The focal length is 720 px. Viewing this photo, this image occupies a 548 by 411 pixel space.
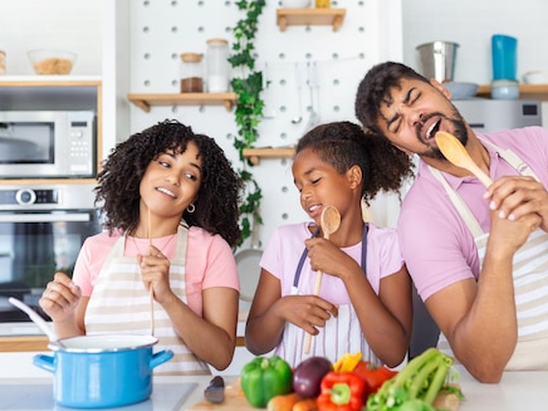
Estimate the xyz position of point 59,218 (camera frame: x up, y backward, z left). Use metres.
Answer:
(-0.05, -2.87, 0.84)

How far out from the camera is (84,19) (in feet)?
11.6

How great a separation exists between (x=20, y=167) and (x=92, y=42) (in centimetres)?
88

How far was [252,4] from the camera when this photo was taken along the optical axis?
10.7 feet

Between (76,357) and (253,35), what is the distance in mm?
2445

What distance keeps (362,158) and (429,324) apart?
1.52 feet

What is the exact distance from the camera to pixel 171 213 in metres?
1.71

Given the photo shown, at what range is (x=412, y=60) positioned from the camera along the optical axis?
3530mm

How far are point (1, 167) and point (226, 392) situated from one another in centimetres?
208

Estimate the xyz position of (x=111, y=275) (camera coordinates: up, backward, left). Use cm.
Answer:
(-16, -165, 37)

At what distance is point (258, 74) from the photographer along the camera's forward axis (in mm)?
3232

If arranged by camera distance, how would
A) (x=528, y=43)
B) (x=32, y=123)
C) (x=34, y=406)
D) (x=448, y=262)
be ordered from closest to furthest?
(x=34, y=406) → (x=448, y=262) → (x=32, y=123) → (x=528, y=43)

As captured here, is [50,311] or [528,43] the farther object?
[528,43]

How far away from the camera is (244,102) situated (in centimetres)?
322

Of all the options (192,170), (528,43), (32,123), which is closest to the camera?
(192,170)

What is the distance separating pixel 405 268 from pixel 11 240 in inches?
71.2

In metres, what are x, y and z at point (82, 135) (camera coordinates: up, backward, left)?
(0.28, -2.92, 0.76)

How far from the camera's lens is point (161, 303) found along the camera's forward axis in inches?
58.9

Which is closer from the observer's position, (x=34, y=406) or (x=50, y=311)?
(x=34, y=406)

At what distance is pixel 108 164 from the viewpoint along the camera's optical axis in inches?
73.5

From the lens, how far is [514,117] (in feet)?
10.1

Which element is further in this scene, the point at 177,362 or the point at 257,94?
the point at 257,94

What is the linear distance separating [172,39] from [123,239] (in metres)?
1.83
